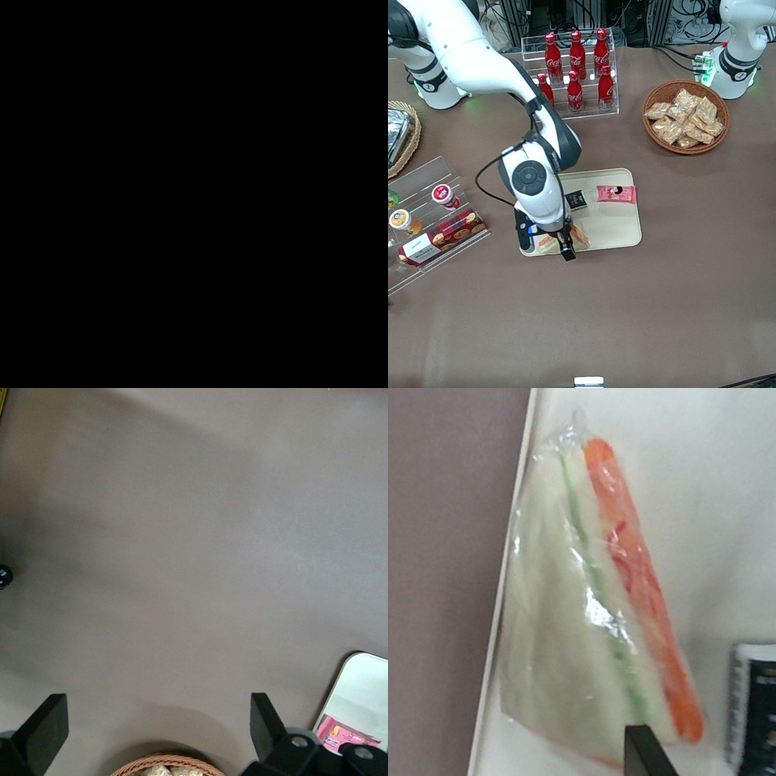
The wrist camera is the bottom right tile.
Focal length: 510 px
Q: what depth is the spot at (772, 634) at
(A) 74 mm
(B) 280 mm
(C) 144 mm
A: (B) 280 mm
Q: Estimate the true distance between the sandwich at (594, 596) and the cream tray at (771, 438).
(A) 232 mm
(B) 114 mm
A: (B) 114 mm
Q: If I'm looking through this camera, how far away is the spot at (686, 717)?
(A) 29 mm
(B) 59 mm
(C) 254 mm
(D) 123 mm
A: (C) 254 mm
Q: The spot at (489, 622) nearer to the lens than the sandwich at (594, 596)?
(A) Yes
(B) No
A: (B) No
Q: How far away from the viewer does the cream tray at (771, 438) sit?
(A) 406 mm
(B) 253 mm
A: (B) 253 mm
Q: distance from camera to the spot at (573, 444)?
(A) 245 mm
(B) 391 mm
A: (A) 245 mm
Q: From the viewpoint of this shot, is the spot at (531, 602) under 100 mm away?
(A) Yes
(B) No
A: (B) No
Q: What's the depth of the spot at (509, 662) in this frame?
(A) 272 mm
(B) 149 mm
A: (A) 272 mm
